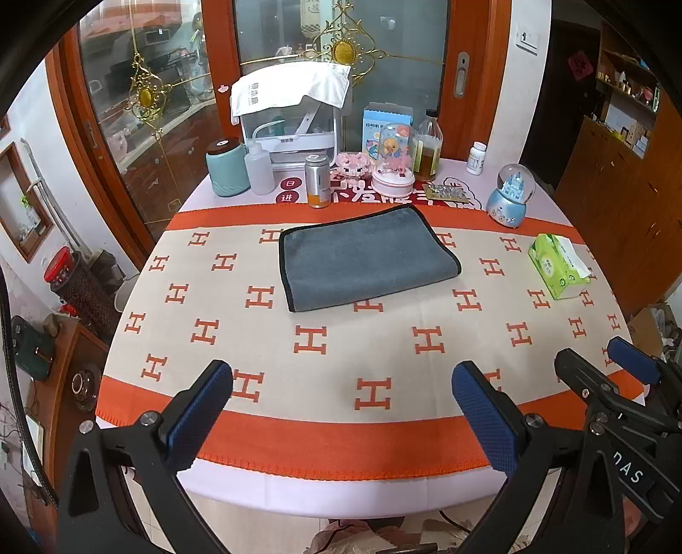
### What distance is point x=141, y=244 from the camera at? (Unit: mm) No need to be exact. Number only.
1092

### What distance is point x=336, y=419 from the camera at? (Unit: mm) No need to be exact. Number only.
303

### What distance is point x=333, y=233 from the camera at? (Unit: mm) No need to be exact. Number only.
490

